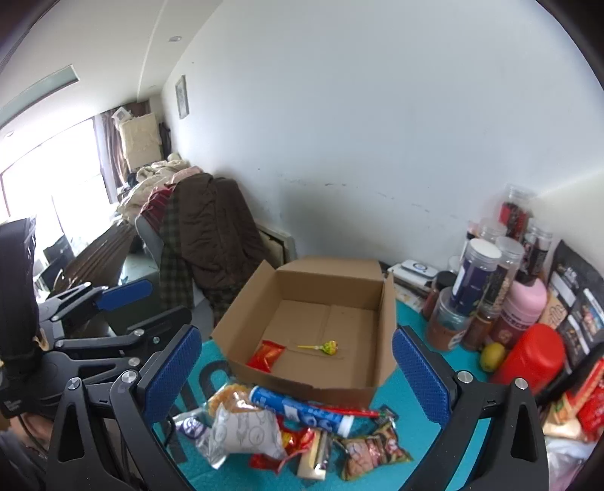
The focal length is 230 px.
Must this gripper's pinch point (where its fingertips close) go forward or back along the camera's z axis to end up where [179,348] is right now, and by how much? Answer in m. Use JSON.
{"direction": "back", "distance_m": 0.044}

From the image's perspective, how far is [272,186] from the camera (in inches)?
38.62

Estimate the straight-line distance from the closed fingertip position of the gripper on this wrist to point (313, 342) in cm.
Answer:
33.0

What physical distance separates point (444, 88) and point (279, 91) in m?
0.589

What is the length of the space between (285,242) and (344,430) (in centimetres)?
87.9

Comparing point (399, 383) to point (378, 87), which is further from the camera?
point (378, 87)

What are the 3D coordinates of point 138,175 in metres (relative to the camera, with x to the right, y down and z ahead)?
(-1.531, -0.798, 1.746)

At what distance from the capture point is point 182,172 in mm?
1222

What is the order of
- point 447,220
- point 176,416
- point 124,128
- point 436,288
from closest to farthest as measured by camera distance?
point 176,416 < point 436,288 < point 447,220 < point 124,128

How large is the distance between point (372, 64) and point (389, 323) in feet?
1.946

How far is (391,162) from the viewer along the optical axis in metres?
0.519

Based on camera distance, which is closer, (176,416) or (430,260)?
(176,416)

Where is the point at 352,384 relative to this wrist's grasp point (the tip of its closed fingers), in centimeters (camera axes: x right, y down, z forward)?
(9.1, 17.8, 21.6)

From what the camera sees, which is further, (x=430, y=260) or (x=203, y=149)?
(x=203, y=149)

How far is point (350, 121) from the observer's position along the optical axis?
55.1 centimetres

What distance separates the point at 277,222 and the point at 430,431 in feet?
3.224

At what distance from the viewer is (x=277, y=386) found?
12.22 inches

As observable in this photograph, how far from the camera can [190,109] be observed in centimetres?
143.5

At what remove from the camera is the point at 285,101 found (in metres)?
0.700

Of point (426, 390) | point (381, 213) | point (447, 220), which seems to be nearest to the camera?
point (426, 390)

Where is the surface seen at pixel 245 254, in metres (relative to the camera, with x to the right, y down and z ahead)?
(-0.222, -0.014, 0.975)

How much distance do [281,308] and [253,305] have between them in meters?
0.121

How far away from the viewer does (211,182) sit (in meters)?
0.868

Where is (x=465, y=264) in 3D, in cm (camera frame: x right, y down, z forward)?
(25.3, 1.0, 28.4)

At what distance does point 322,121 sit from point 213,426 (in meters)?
0.779

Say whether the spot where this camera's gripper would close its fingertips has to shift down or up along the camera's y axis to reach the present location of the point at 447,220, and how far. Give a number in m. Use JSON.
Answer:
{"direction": "up", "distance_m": 0.126}

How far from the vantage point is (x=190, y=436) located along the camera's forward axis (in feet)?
0.800
